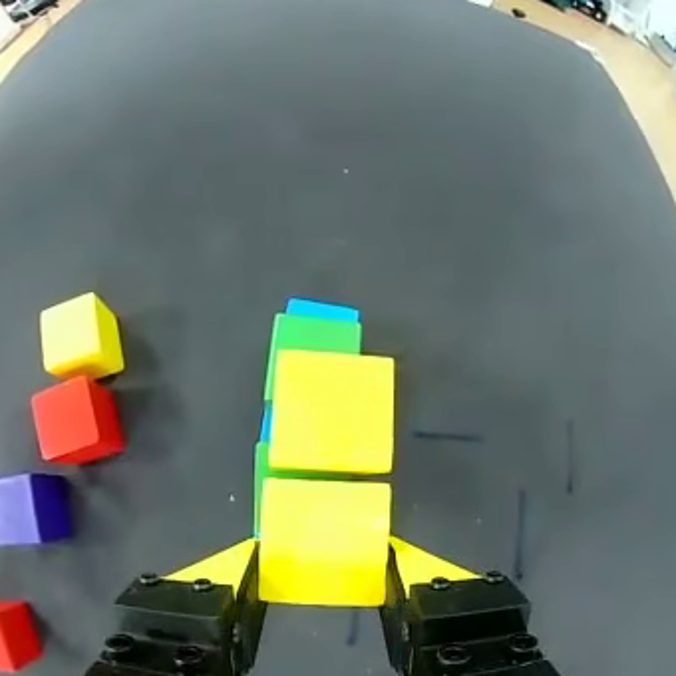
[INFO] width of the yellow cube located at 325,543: 3 centimeters
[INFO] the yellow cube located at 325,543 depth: 9 centimeters
